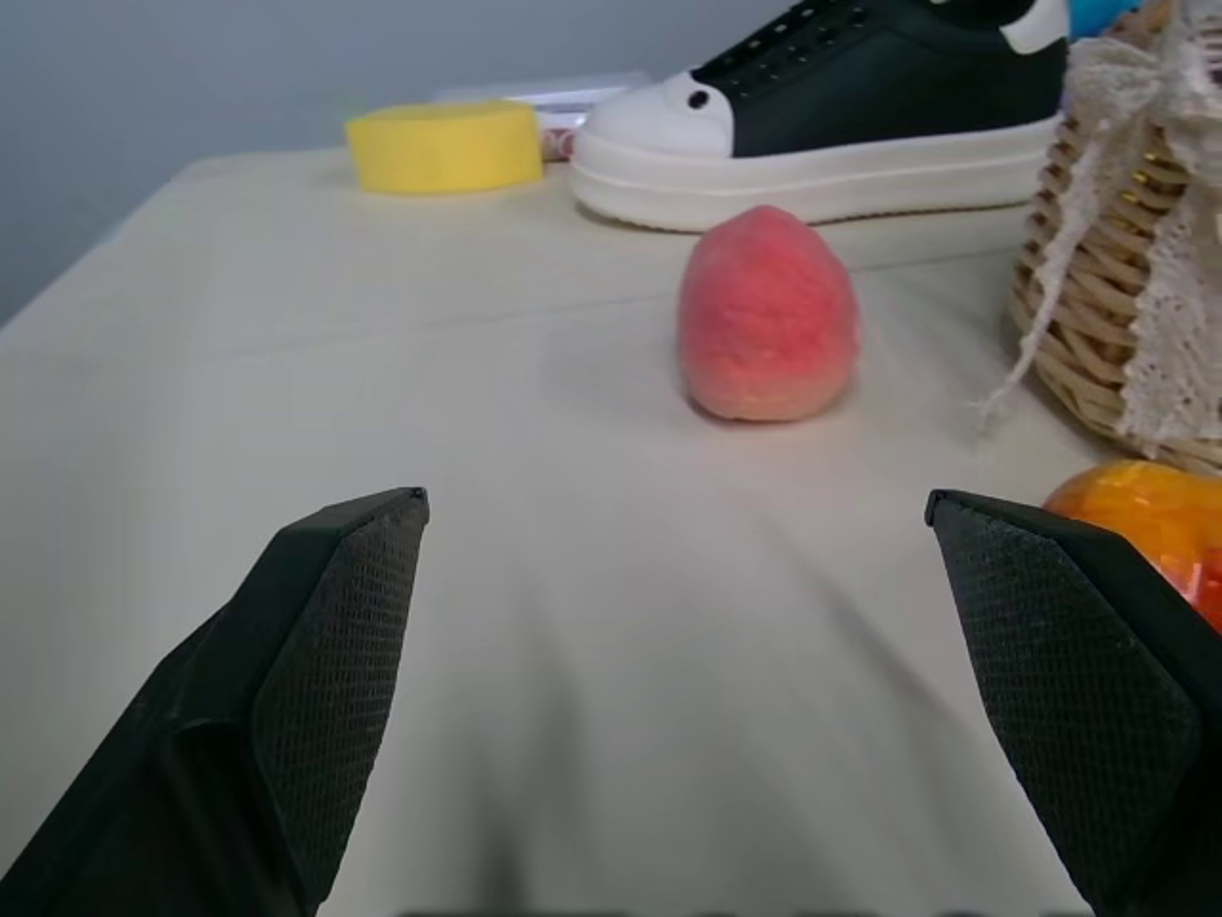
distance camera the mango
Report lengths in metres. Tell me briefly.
0.150 m, roughly.

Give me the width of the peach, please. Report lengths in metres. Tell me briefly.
Around 0.056 m across.

